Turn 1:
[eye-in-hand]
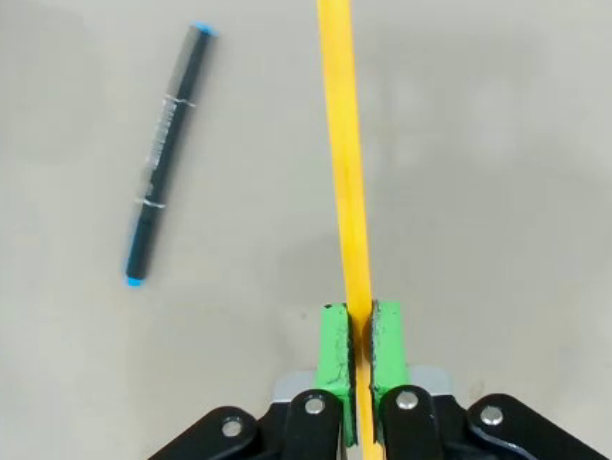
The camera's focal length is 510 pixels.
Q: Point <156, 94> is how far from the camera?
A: 23.3 cm or so.
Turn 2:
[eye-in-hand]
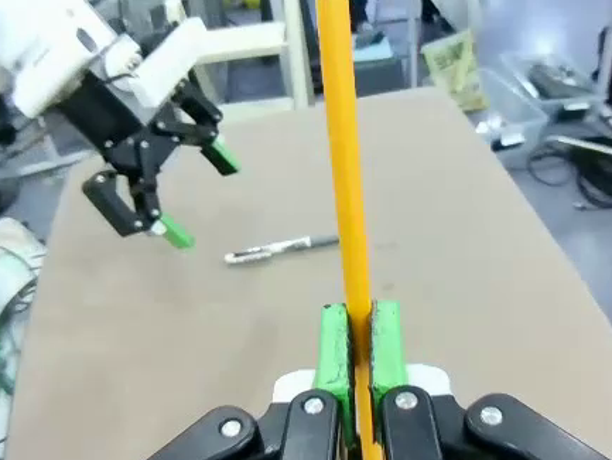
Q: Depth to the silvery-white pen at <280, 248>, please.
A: I'd estimate 53.7 cm.
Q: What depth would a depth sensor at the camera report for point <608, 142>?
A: Estimated at 181.9 cm.
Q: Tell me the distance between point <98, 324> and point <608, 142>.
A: Approximately 201.2 cm.
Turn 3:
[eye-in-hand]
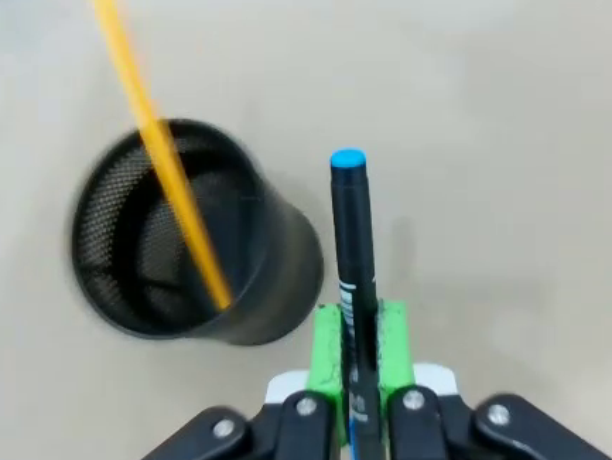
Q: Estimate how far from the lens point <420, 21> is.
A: About 27.5 cm from the camera.
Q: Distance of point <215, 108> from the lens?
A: Maybe 29.1 cm.
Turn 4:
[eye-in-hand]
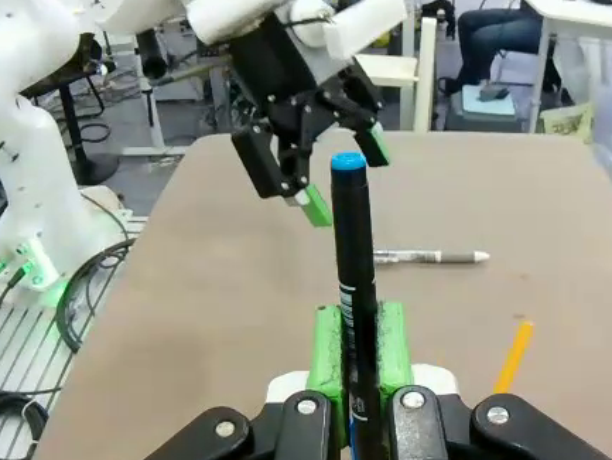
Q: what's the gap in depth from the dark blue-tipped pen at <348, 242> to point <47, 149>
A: That's about 50.5 cm.
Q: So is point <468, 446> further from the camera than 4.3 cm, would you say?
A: Yes.
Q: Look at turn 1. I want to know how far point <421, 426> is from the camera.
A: Estimated at 9.3 cm.
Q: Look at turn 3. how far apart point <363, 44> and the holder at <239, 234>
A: Straight line: 12.8 cm.
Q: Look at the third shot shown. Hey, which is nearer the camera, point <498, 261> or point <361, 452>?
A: Point <361, 452>, by the look of it.
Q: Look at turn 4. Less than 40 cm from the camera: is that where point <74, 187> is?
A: No.
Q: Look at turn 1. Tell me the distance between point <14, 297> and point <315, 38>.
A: Around 23.2 cm.
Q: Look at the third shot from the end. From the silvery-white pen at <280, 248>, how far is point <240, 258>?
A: Close to 4.3 cm.
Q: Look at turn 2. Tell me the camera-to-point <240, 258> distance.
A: Maybe 53.5 cm.
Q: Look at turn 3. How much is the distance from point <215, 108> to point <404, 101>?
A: It's about 10.9 cm.
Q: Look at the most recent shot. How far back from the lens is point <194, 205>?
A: Approximately 61.2 cm.
